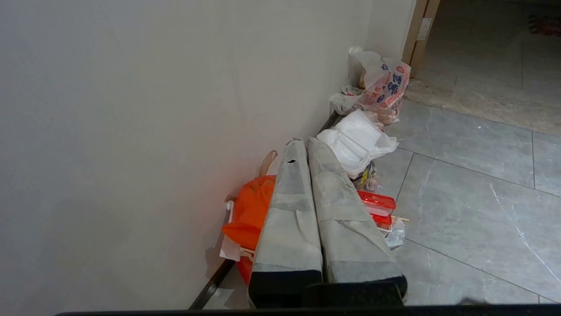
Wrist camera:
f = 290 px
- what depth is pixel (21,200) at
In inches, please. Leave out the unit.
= 12.9
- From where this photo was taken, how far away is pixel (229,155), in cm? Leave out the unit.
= 66.4
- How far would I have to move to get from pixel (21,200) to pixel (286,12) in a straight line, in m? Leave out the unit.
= 0.609
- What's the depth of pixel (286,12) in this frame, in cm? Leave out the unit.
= 66.8
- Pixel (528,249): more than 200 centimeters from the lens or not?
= Nope
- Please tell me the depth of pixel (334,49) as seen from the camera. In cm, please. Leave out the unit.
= 102.4
